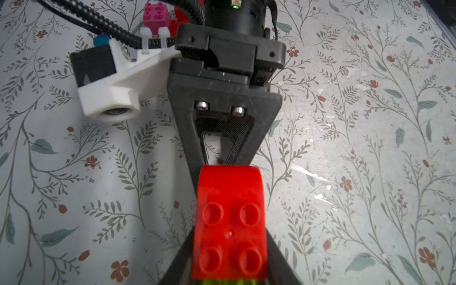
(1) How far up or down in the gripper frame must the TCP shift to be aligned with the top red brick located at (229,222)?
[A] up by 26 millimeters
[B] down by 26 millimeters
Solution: A
